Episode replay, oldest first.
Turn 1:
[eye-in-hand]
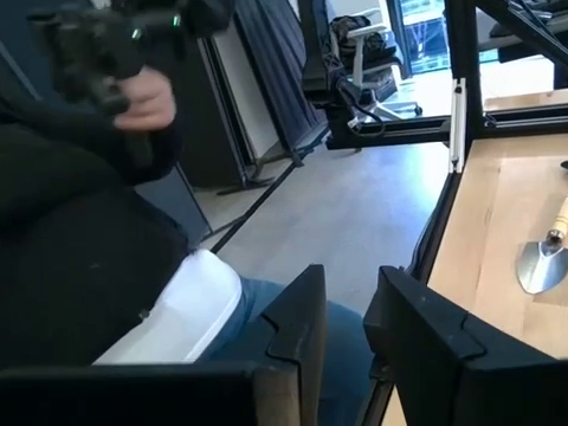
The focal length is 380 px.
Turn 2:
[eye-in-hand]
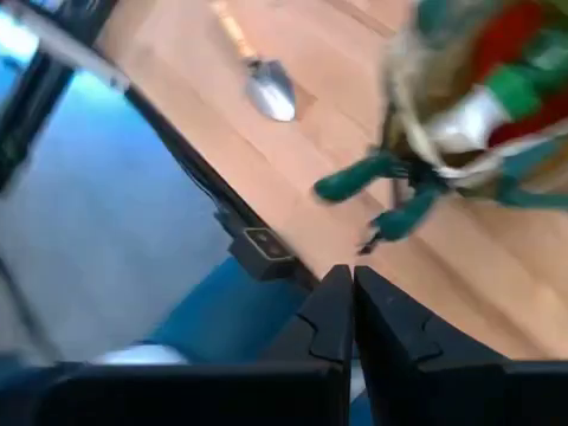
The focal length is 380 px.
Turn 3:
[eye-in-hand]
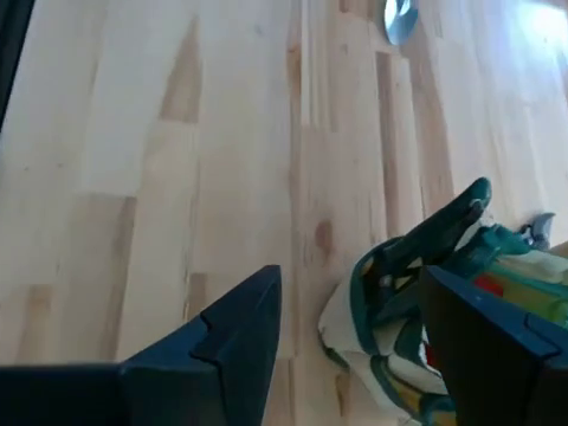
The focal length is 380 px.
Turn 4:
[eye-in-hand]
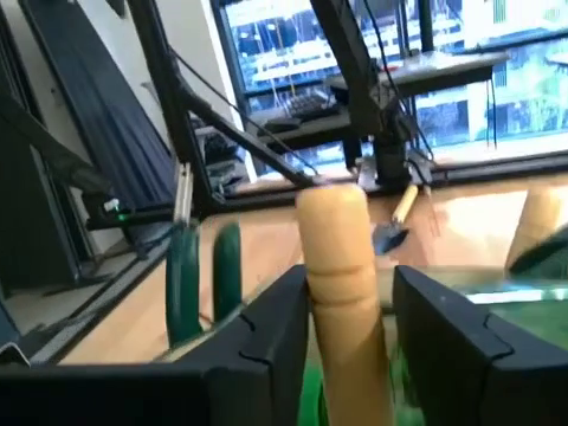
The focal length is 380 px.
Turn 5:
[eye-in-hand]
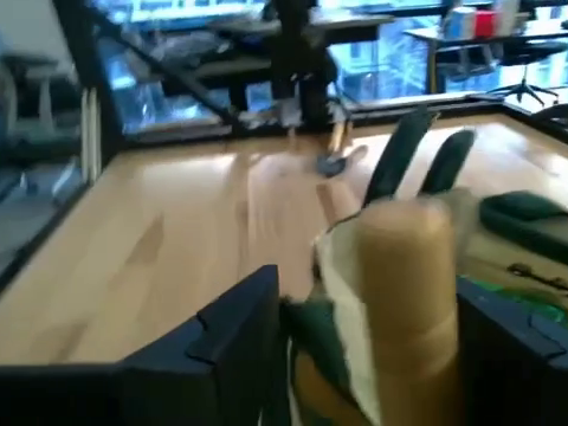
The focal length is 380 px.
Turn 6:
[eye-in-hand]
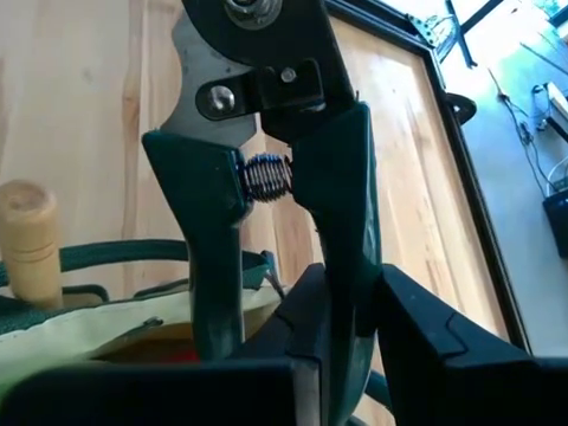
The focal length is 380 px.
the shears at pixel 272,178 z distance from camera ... 0.09 m
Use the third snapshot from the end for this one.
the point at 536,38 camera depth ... 3.01 m
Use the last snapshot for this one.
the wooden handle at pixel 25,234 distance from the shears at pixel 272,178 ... 0.09 m
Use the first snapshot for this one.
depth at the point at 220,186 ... 3.15 m
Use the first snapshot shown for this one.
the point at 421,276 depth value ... 0.42 m
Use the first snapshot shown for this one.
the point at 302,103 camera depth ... 3.16 m
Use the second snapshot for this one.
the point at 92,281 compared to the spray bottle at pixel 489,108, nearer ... the spray bottle at pixel 489,108
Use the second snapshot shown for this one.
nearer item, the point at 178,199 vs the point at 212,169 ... the point at 212,169
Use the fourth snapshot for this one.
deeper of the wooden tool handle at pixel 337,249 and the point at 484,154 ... the point at 484,154
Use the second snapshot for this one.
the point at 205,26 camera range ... 0.47 m
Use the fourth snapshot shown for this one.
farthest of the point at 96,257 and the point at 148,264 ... the point at 96,257
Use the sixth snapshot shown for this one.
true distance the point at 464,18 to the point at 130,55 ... 3.43 m
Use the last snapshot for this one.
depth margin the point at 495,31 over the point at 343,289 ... 3.30 m
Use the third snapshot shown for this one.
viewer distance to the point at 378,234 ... 0.36 m
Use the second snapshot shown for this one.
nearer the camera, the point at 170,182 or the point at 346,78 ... the point at 346,78
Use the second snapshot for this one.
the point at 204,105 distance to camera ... 0.46 m
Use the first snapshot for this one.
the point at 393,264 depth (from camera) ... 1.69 m
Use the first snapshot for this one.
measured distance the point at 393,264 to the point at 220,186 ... 1.82 m
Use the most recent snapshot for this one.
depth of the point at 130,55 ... 0.39 m
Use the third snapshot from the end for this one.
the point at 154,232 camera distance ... 3.31 m
